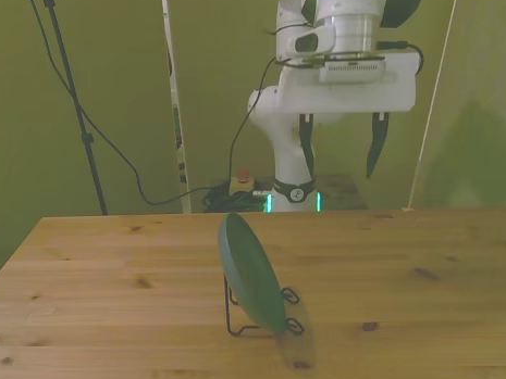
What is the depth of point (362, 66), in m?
0.593
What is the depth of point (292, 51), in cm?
59.1
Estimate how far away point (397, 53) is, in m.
0.600
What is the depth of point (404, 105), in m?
0.607
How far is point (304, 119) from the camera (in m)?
0.638
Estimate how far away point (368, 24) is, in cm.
56.2
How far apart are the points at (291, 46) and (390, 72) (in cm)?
14.5
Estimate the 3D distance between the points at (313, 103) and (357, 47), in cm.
9.2
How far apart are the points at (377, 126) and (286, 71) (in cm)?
15.7
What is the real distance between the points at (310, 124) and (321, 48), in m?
0.106
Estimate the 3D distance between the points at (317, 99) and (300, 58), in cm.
6.2
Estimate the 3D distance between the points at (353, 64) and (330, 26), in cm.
5.9
